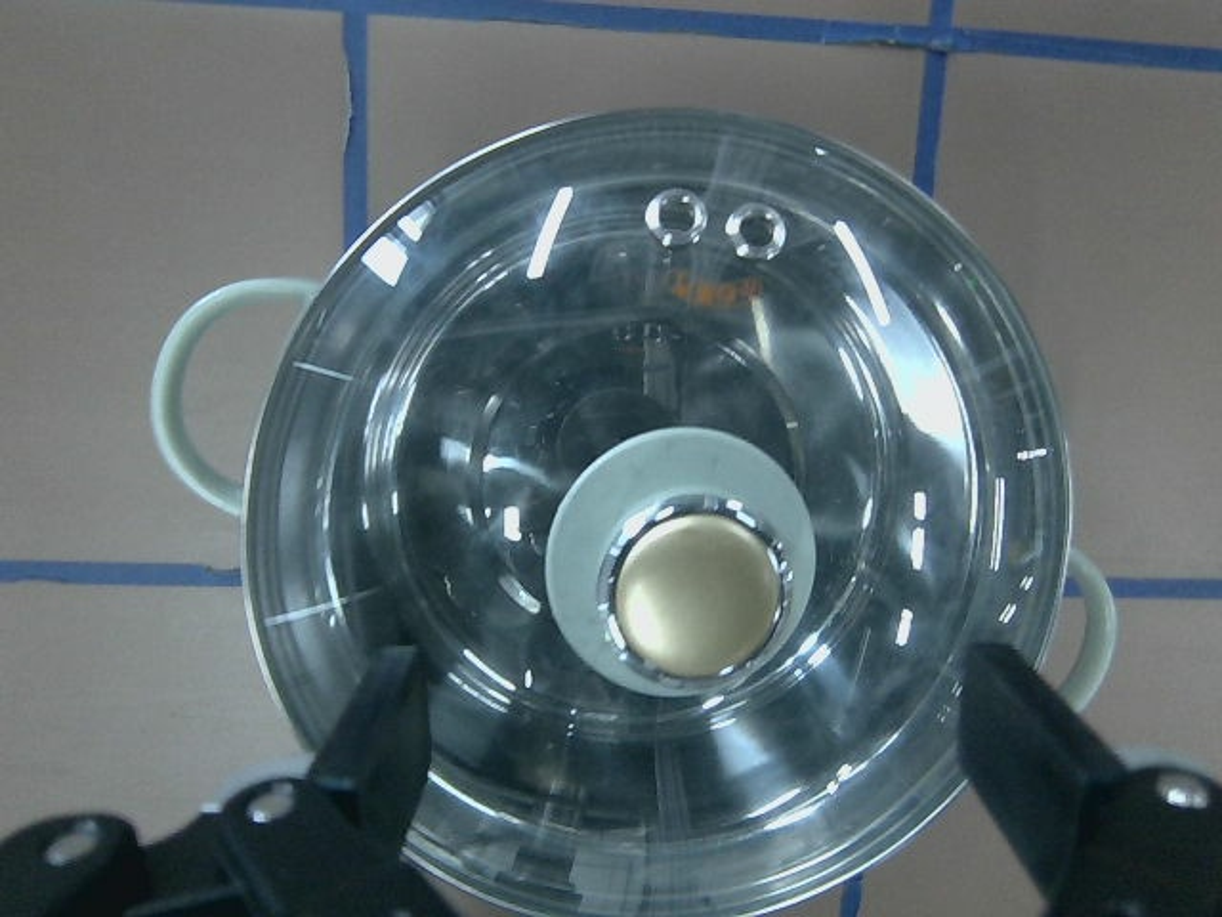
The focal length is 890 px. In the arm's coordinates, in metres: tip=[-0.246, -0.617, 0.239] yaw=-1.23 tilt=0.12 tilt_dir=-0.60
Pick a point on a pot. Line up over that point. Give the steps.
Pot: pixel (715, 640)
Where the gripper would land: (665, 607)
Error right in the picture ≈ 0.011 m
Error up in the picture ≈ -0.008 m
Picture right, in the arm's axes = (cos(yaw), sin(yaw)) = (cos(-1.23), sin(-1.23)) = (0.334, -0.942)
Picture up, in the arm's axes = (-sin(yaw), cos(yaw)) = (0.942, 0.334)
Move = error right × picture right + error up × picture up = 0.011 × (0.334, -0.942) + (-0.008) × (0.942, 0.334) = (-0.004, -0.013) m
New position = tip + move = (-0.246, -0.617) + (-0.004, -0.013) = (-0.250, -0.630) m
Distance to move = √((-0.004)² + (-0.013)²) = 0.014 m
Already lined up (within 0.02 m)? 0.014 < 0.02, so yes
